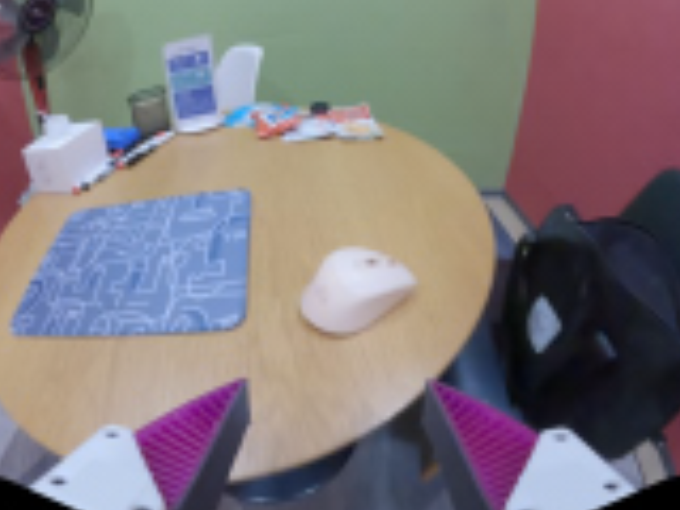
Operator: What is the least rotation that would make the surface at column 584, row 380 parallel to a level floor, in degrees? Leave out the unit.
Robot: 86
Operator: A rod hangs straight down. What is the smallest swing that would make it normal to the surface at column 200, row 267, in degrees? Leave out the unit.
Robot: 1
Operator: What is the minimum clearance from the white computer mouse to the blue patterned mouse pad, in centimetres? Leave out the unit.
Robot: 6.1
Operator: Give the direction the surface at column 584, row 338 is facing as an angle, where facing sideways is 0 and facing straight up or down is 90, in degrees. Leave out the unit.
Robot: 16
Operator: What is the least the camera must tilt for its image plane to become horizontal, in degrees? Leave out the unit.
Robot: 49
